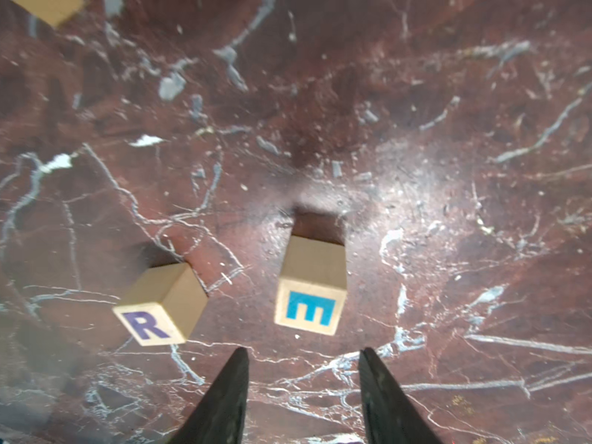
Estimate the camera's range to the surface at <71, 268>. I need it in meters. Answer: Looks like 0.165 m.
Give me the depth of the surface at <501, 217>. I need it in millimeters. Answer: It's roughly 109 mm from the lens.
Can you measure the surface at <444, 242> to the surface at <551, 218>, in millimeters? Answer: Looks like 43 mm.
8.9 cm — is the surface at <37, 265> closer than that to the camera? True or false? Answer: false
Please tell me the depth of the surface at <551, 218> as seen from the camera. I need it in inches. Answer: Depth: 4.2 in.
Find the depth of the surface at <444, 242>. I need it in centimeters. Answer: Depth: 11.9 cm.
